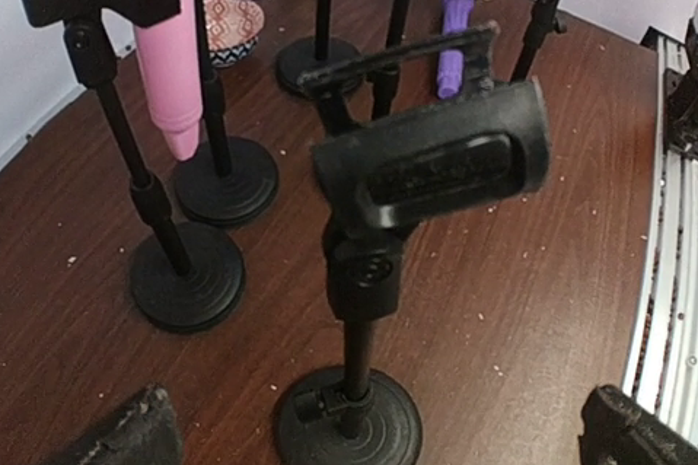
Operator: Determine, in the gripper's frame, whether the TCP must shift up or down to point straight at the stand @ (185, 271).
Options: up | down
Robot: down
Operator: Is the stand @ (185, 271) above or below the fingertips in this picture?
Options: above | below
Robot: above
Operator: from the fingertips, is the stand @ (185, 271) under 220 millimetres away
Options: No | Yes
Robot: No
